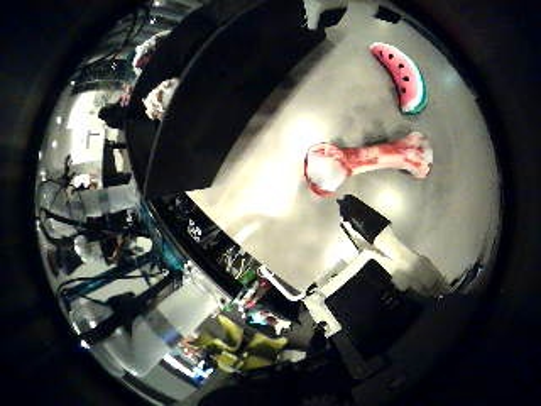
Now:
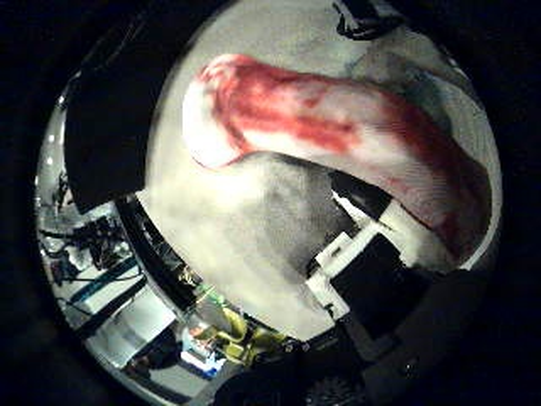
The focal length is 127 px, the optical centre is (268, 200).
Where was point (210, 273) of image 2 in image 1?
[280, 254]
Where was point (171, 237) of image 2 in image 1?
[240, 228]
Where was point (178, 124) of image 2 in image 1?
[285, 147]
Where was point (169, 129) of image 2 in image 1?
[273, 148]
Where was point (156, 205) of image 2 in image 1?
[230, 201]
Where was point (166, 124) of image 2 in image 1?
[269, 143]
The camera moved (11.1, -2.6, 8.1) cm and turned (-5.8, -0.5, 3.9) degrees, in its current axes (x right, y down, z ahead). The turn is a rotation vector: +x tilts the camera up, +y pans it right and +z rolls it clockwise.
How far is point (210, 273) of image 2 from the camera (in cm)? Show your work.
In image 1: (280, 254)
Lens distortion: too large to triangulate
Depth by eye ≈ 15.3 cm
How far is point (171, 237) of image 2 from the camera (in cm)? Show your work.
In image 1: (240, 228)
Lens distortion: too large to triangulate
Depth by eye ≈ 17.4 cm
